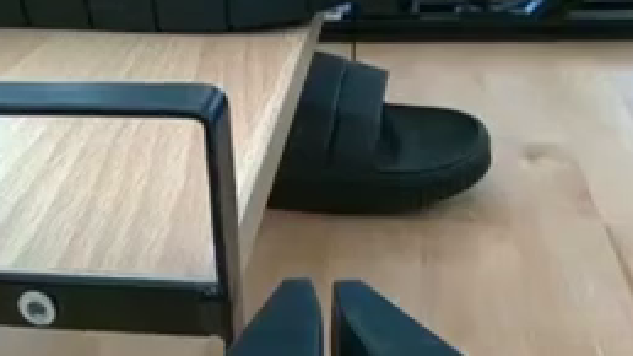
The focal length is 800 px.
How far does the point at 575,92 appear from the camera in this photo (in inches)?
22.70

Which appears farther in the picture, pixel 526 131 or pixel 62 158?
pixel 526 131

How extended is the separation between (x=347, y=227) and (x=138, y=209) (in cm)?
28.3

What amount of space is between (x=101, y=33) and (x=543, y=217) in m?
0.269

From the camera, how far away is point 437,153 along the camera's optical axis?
1.437 feet

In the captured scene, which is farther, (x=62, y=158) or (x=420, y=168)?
(x=420, y=168)

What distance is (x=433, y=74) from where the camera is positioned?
61.7 cm

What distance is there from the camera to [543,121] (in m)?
0.538

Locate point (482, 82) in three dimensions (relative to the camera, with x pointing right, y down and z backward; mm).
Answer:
(121, -71, -603)

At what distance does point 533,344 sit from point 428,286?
0.191 feet

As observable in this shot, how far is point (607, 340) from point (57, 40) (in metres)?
0.252

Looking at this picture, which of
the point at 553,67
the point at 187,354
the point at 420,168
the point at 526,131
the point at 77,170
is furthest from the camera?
the point at 553,67

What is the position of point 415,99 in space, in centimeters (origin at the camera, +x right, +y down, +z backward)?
(7.0, -5.7, -58.1)

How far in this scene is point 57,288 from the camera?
135mm

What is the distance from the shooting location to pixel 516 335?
350 millimetres

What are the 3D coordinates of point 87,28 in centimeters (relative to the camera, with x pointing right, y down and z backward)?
(-7.5, -4.9, -25.3)

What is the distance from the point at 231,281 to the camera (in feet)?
0.444

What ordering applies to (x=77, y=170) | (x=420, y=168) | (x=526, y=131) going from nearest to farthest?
(x=77, y=170) → (x=420, y=168) → (x=526, y=131)

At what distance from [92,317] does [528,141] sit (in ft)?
1.364

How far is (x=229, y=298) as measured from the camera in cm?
13.5

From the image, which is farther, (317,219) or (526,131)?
(526,131)

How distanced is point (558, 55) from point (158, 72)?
484mm

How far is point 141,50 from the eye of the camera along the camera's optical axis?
0.239 meters
